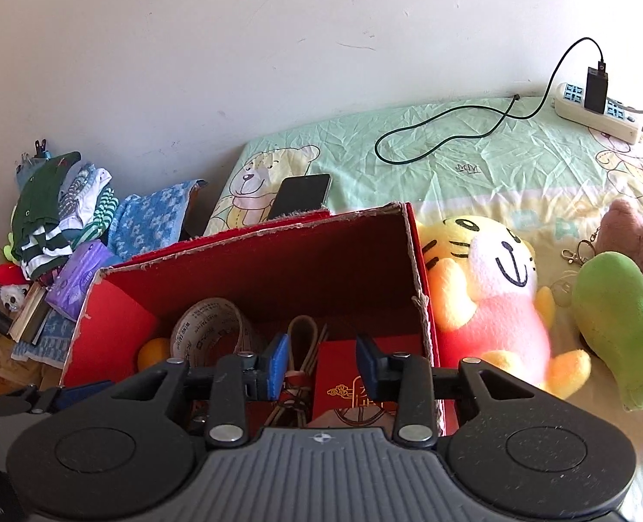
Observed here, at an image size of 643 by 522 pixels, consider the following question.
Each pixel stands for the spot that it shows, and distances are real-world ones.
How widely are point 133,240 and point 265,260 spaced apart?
44.8 cm

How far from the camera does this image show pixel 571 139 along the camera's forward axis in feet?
1.144

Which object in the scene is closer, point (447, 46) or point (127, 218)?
point (447, 46)

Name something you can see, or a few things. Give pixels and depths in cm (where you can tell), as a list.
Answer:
- red envelope box (344, 378): 22.3 cm
- green plush (620, 322)
- pink plush (633, 227)
- phone (300, 194): 42.0 cm
- tiger plush (491, 300): 19.1 cm
- strap (303, 339): 25.8 cm

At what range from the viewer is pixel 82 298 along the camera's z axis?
1.496 ft

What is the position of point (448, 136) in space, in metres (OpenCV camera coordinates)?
(0.187, -0.184, 0.426)

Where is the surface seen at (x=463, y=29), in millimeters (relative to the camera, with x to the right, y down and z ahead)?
(225, -370, 379)

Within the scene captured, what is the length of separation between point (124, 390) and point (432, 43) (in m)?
0.564

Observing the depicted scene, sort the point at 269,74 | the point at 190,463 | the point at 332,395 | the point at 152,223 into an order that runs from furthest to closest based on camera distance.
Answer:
1. the point at 152,223
2. the point at 269,74
3. the point at 332,395
4. the point at 190,463

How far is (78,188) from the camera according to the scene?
0.519 meters

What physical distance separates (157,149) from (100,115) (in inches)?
6.84

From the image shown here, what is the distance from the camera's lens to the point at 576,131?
1.160 feet

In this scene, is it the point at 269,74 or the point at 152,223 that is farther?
the point at 152,223

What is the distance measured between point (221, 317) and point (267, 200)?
0.204 meters

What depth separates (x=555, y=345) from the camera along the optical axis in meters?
0.217

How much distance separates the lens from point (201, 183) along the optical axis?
2.016 feet

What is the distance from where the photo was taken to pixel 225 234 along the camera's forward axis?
0.228 metres

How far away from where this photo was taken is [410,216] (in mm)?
189
